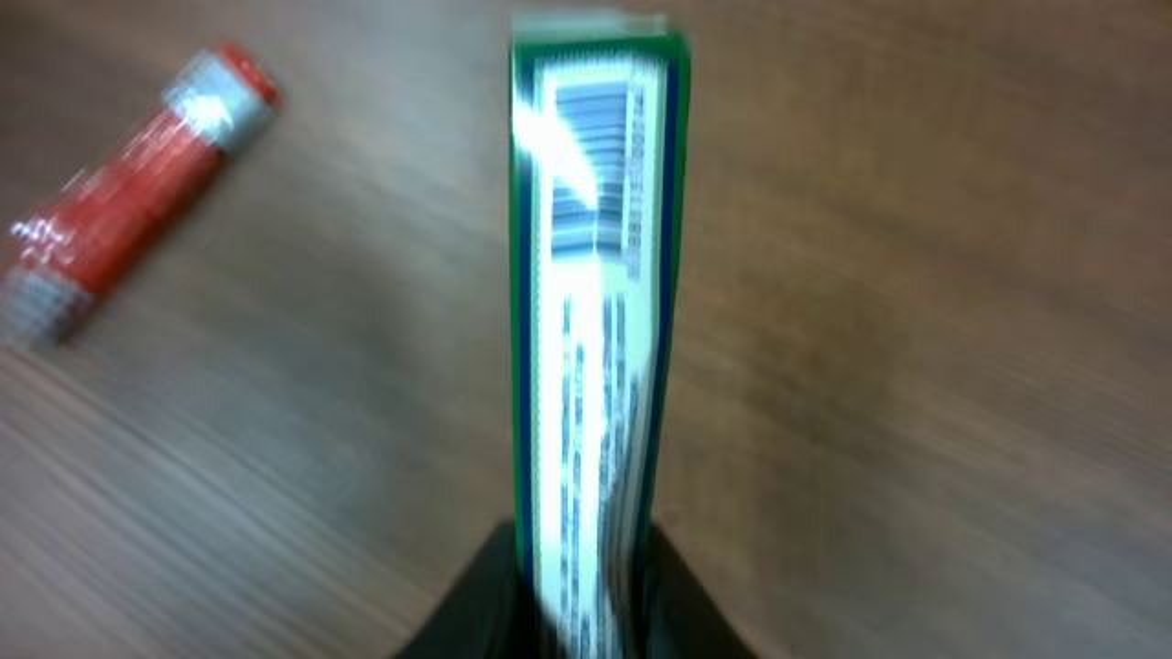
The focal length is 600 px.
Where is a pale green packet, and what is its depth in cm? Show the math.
Pixel: (605, 61)
Edge pixels: (513, 334), (671, 334)
Apparent span = 671 − 513 = 158 px
Physical span ≈ 2.0 cm
Distance from the camera = focal length × physical span ÷ apparent span = 600 × 2.0 ÷ 158 = 7.6 cm
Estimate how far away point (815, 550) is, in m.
0.185
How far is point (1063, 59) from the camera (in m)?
0.175
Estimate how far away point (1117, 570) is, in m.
0.169
